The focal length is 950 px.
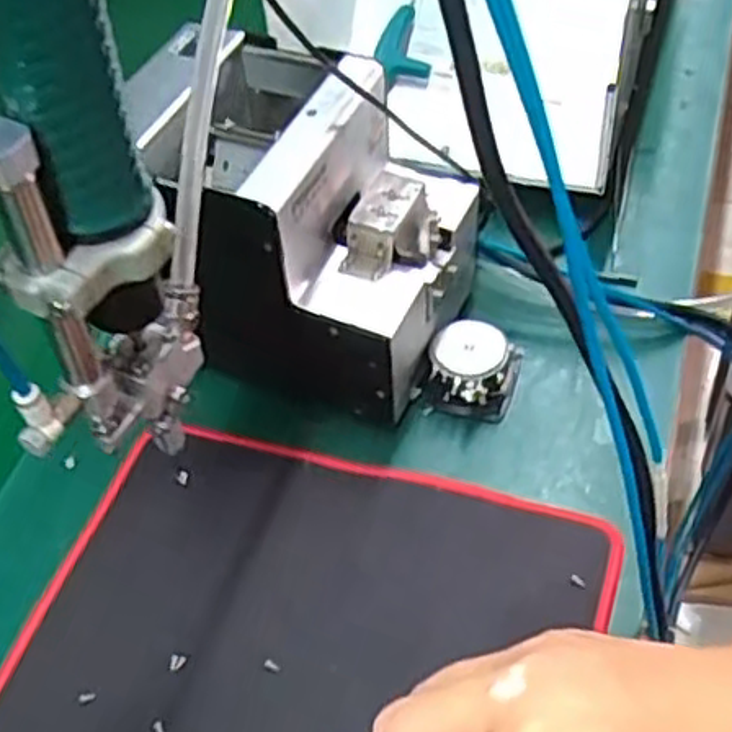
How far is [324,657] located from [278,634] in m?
0.026

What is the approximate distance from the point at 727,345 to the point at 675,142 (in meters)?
0.175

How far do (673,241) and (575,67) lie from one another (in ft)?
0.816

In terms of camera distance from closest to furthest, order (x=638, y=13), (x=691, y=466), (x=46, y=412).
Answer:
1. (x=46, y=412)
2. (x=638, y=13)
3. (x=691, y=466)

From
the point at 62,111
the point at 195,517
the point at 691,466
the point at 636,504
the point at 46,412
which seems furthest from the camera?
the point at 691,466

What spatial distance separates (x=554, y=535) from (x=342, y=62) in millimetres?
267

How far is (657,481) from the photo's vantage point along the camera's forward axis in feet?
1.323

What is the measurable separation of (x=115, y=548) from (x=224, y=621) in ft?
0.244

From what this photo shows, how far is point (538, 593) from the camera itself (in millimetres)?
451

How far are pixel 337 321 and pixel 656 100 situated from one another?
34.9cm

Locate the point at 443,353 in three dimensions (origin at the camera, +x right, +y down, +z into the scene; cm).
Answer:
(4.3, -0.7, 52.9)

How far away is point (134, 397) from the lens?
1.125 ft

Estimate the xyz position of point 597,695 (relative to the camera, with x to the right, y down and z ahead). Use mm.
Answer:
(73, 105, 299)

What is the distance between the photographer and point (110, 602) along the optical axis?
465 millimetres

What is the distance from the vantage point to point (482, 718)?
306 mm

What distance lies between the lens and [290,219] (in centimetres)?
45.4

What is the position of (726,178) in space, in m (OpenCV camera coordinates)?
(0.632, -0.327, 1.704)

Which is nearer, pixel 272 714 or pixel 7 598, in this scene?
pixel 272 714

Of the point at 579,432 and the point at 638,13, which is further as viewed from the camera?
the point at 638,13

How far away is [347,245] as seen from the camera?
0.493 m

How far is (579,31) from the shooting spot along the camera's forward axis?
0.757 meters

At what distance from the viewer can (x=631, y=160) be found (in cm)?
65.4

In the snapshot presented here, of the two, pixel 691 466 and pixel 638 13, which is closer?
pixel 638 13
